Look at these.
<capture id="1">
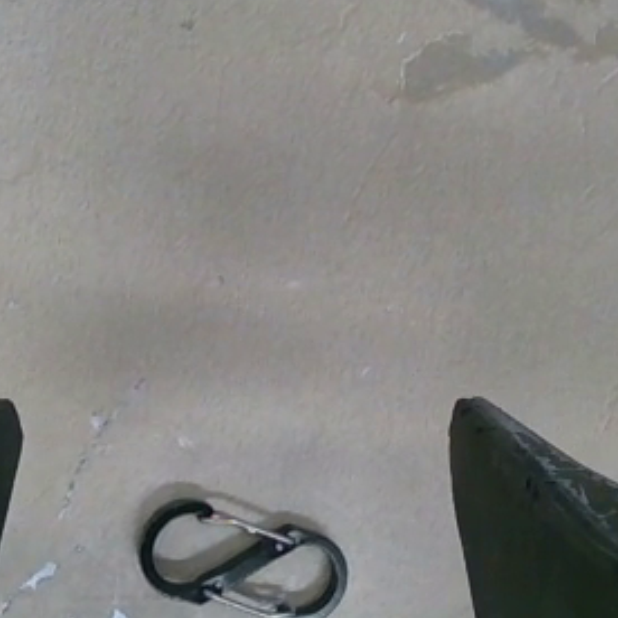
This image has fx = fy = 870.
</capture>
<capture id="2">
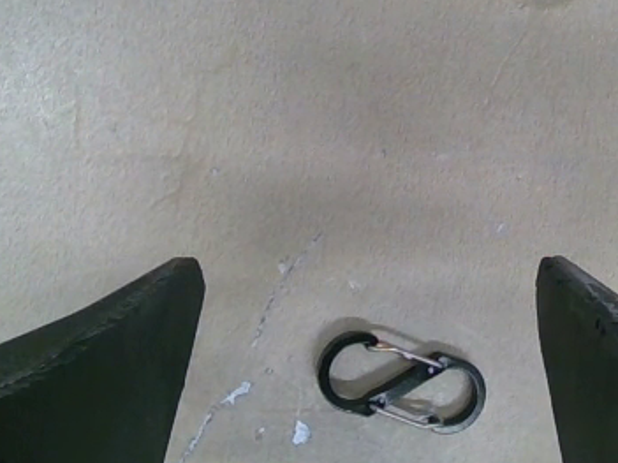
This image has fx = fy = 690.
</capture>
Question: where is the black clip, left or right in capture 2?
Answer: Right.

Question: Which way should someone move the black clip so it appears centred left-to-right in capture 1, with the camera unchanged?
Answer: Right.

